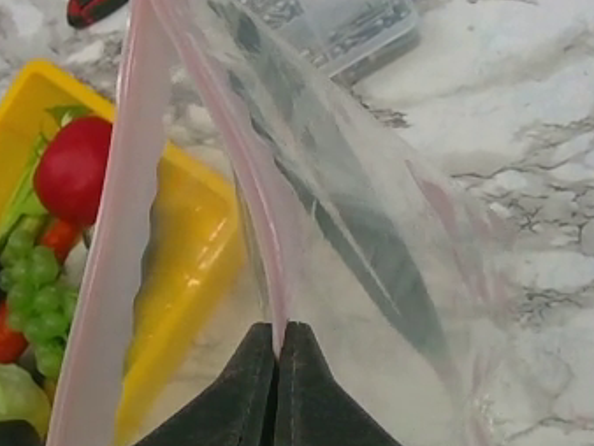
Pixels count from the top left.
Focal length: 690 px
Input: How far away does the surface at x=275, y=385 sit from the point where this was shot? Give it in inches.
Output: 4.2 in
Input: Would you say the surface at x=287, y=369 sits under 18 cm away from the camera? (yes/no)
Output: yes
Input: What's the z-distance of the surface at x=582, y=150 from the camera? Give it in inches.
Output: 17.5 in
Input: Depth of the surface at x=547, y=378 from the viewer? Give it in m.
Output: 0.420 m
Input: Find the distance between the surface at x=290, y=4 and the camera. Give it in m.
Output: 0.541 m
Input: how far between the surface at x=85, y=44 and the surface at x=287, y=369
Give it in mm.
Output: 574 mm
